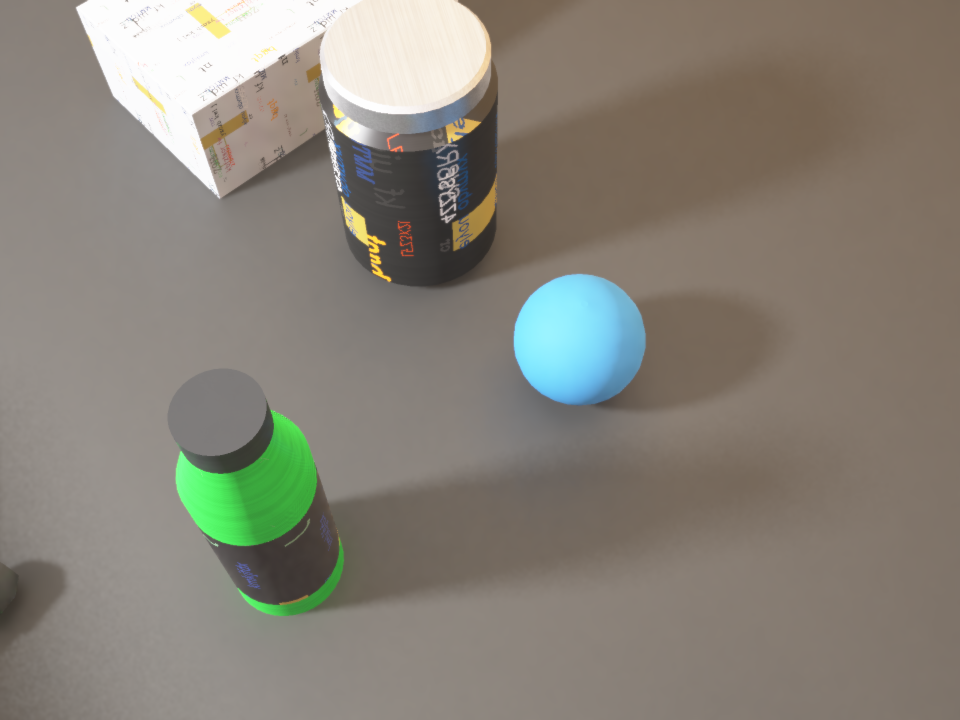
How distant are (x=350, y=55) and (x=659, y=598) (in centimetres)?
25.0

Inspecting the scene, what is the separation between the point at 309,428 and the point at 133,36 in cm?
20.9

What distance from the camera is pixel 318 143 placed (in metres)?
0.557

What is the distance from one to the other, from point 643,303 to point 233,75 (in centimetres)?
21.9

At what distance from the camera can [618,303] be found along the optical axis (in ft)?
1.453

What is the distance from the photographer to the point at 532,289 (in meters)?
0.510

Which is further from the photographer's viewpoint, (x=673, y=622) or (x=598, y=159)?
(x=598, y=159)

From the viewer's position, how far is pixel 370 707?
1.355 feet

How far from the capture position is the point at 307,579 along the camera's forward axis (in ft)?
1.332

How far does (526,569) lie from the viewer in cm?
44.0

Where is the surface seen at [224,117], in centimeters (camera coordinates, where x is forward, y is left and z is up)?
(50.2, 12.0, 11.4)

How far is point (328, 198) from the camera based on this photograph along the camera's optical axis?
0.538m

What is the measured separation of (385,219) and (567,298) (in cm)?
8.8

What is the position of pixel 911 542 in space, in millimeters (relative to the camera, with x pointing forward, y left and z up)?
(445, -180, -76)

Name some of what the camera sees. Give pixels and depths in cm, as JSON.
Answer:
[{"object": "jar", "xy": [412, 136], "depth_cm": 42.1}]

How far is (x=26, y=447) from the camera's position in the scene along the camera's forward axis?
47.0cm

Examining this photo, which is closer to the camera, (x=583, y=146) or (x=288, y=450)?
(x=288, y=450)

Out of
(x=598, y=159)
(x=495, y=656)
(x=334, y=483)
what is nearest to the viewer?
(x=495, y=656)
